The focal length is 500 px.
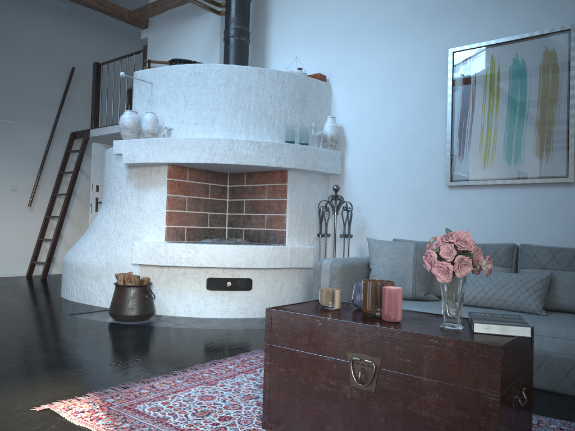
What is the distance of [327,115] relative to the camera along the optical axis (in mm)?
5063

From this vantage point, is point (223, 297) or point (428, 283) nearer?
point (428, 283)

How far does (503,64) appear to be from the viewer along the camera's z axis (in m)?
4.02

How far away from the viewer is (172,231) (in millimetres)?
4579

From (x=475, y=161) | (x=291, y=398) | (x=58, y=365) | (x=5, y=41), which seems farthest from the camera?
(x=5, y=41)

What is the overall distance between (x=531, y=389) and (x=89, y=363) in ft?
7.58

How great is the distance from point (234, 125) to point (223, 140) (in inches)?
9.6

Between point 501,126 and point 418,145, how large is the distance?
28.3 inches

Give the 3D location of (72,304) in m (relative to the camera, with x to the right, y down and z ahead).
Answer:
(-2.13, 0.88, 4.93)

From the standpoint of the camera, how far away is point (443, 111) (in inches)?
171

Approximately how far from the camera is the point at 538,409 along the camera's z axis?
7.69ft

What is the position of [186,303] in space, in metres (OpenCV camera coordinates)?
(-0.91, 0.80, 4.49)

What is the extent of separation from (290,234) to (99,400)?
2.68 metres

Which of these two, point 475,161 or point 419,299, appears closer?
point 419,299

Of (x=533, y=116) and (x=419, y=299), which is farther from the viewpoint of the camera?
(x=533, y=116)

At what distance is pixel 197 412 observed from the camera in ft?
7.14

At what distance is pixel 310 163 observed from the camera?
15.3 ft

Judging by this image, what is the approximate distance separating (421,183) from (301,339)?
2879 mm

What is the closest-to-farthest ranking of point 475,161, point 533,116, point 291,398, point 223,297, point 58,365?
point 291,398, point 58,365, point 533,116, point 475,161, point 223,297

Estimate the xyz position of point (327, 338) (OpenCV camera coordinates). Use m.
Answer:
(0.15, 0.46, 1.85)

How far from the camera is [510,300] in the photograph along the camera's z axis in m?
3.10

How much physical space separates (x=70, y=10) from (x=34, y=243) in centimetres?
371

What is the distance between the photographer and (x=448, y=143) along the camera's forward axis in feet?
14.0
